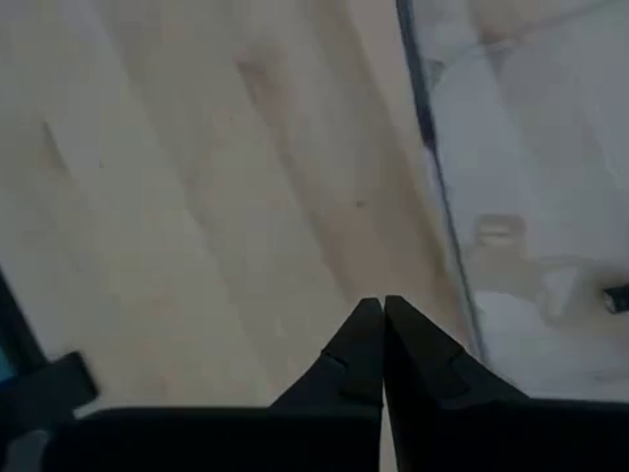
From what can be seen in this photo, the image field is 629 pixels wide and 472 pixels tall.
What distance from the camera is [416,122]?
167 millimetres

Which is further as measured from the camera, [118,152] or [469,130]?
[118,152]

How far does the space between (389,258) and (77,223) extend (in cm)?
14.2

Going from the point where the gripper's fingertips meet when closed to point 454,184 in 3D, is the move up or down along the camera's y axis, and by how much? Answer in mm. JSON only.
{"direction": "up", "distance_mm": 40}

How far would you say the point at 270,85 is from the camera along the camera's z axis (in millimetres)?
176

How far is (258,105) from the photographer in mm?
177

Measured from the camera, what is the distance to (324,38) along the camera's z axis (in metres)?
0.170

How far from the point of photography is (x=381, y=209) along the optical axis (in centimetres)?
17.3

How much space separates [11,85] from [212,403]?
170mm

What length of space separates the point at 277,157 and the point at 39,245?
0.397 ft

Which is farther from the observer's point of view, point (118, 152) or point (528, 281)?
point (118, 152)

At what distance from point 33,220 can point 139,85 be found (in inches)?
3.21

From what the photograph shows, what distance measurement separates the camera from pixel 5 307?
211mm

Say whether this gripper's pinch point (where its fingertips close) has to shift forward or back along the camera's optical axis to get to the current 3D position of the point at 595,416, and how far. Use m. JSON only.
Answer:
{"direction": "back", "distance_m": 0.075}

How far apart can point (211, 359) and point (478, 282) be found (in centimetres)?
12.1

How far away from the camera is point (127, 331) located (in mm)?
200

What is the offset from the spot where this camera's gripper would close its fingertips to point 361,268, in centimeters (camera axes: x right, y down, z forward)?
(0.4, -0.6, 6.9)

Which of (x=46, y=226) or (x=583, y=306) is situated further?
(x=46, y=226)

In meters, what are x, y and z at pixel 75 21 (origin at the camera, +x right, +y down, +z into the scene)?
(-0.103, -0.092, 0.188)

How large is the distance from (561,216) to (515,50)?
0.066m

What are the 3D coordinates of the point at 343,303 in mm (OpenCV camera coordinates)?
(13, 29, 180)

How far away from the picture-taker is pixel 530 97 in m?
0.158

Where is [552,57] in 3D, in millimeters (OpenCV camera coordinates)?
(89, -67, 155)

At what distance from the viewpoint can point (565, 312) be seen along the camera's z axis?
0.164 metres

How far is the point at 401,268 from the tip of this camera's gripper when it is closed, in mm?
69
